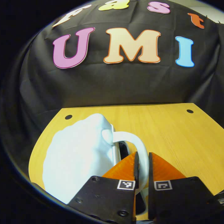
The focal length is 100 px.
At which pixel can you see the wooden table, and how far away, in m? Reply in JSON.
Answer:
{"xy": [189, 136], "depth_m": 0.360}

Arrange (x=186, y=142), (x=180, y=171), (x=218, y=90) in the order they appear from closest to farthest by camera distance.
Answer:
(x=180, y=171) < (x=186, y=142) < (x=218, y=90)

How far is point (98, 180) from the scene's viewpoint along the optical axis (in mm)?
69

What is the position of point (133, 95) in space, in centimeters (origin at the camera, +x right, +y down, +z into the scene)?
(14.3, -12.6, 66.5)

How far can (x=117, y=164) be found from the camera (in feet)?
0.336

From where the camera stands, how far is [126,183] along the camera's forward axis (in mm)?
63

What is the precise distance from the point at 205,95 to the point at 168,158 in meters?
0.765

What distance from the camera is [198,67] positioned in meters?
0.455

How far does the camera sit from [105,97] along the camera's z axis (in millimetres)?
688

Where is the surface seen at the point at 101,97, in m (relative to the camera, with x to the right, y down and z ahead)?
(-0.076, -0.112, 0.690)

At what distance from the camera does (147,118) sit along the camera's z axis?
1.816ft

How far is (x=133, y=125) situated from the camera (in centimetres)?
51.1

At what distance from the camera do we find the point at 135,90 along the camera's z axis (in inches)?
25.19

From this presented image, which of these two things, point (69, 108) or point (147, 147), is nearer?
point (147, 147)

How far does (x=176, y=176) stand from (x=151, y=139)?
374mm

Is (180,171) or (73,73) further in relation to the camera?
(73,73)

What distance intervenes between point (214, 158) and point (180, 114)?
39.9cm

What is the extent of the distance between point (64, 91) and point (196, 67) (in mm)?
986

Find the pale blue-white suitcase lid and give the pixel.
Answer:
(76, 155)
